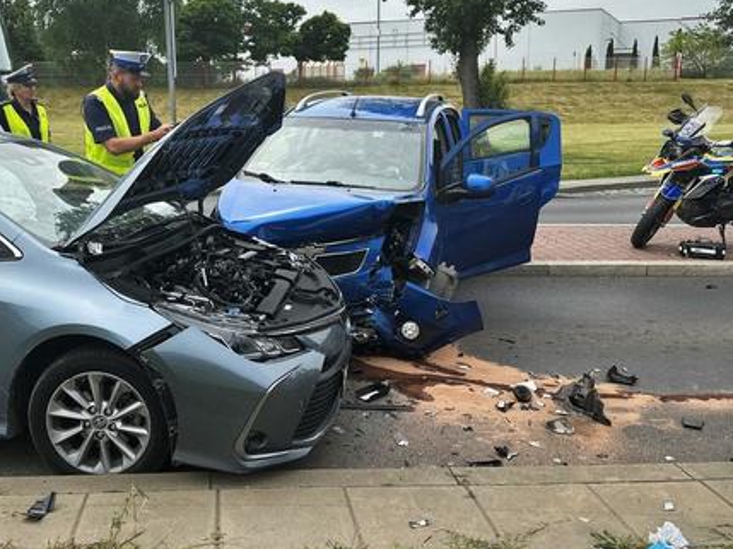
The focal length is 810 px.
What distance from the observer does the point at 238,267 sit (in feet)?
13.9

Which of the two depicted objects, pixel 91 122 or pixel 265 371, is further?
pixel 91 122

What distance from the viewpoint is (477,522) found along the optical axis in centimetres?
319

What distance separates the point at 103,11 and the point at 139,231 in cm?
4688

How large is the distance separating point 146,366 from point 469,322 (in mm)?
2340

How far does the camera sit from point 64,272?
3.46 meters

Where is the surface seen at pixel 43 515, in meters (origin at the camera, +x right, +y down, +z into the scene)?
(-1.23, 0.92, 3.01)

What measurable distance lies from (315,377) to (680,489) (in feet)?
5.22

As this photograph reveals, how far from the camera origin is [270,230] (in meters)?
5.15

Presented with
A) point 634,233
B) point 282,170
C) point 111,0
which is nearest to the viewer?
point 282,170

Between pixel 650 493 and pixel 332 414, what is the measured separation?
1.39 metres

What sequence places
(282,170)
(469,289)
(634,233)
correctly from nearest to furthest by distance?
1. (282,170)
2. (469,289)
3. (634,233)

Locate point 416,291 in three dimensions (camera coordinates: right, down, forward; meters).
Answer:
(0.29, 0.10, 4.90)

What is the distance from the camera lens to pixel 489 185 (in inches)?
232

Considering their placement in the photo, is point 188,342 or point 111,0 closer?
point 188,342

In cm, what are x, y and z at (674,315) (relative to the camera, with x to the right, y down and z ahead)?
(255, 34, 704)

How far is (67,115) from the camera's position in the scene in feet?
127

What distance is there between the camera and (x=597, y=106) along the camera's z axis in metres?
44.0

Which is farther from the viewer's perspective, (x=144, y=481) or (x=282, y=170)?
(x=282, y=170)

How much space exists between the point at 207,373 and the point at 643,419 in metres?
2.64

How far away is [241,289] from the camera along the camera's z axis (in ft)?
13.0

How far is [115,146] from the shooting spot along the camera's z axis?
5918mm

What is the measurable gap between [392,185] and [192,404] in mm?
2961
